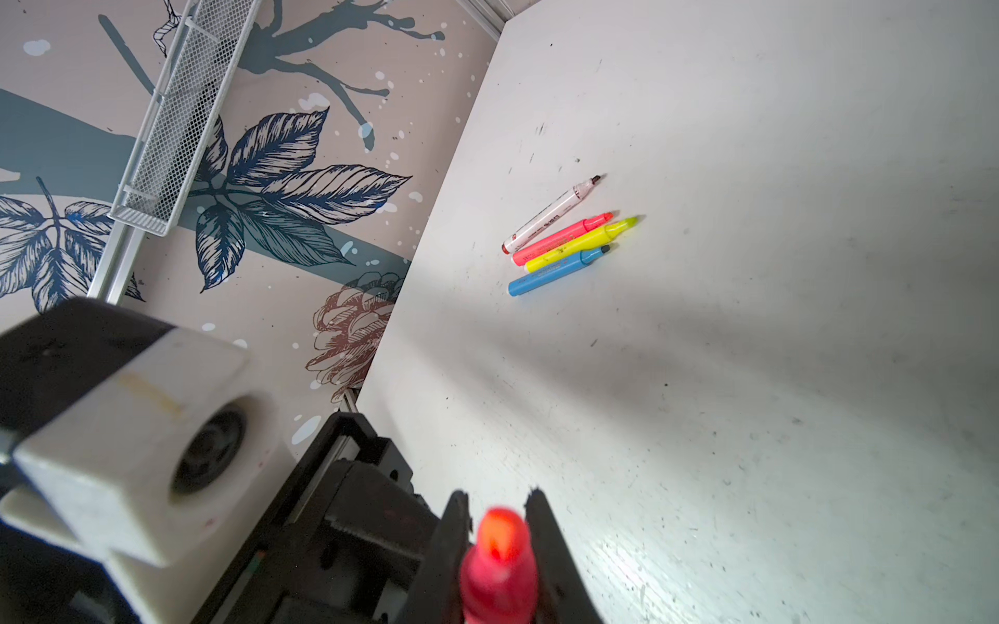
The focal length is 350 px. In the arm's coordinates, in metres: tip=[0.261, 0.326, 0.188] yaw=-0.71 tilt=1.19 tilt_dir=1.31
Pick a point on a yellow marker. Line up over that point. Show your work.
Yellow marker: at (594, 239)
Where the gripper would land: (720, 514)
Gap right in the image ≈ -0.037 m
Gap up in the image ≈ 0.201 m
Image right, in the arm's axes = (cos(yaw), sin(yaw)) = (cos(-0.71), sin(-0.71)) = (0.758, -0.652)
Image up, in the arm's axes = (-sin(yaw), cos(yaw)) = (0.652, 0.758)
Move = gap right · image right + gap up · image up = -0.037 · (0.758, -0.652) + 0.201 · (0.652, 0.758) = (0.103, 0.176) m
Goal = tip + move = (0.261, 0.326) + (0.103, 0.176) = (0.364, 0.502) m
Distance to move = √(0.103² + 0.176²) = 0.204 m
Already lined up (within 0.02 m)? 0.204 ≥ 0.02, so no
